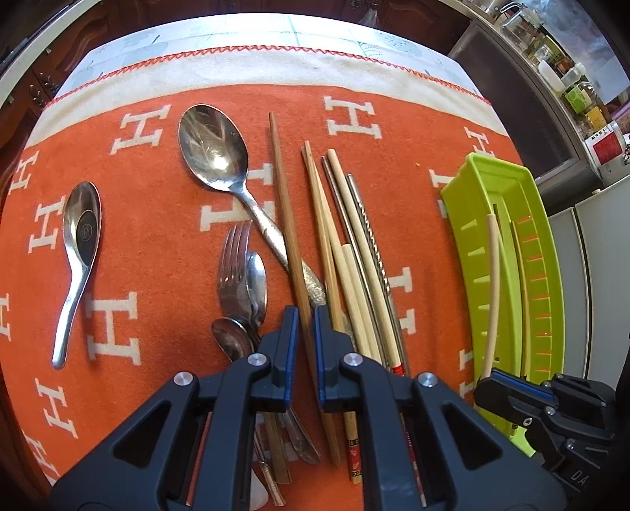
Give the depth of pixel column 342, row 49 relative to the camera. Answer in metres.
roughly 0.212 m
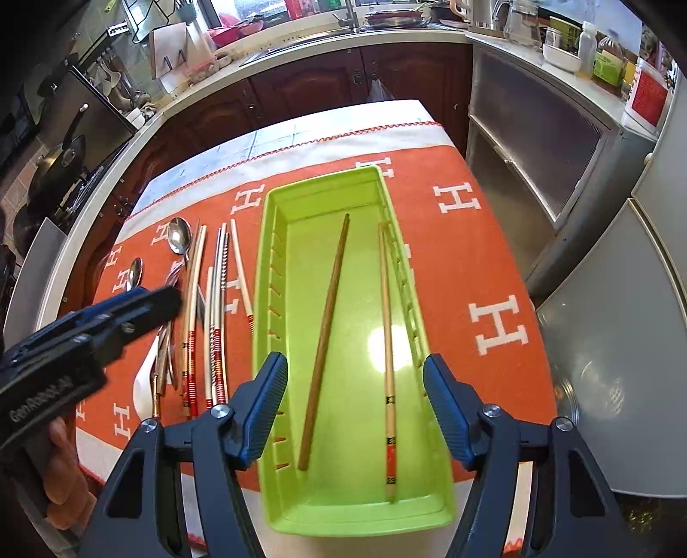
Give the depth of pixel column 145, row 329 relative to the camera. Answer in metres.
roughly 0.100 m
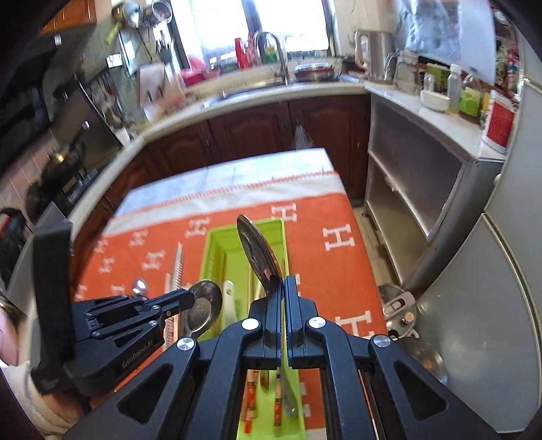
Give the depth of pixel column 300, row 260 relative to the camera. Answer in metres.
roughly 0.317 m
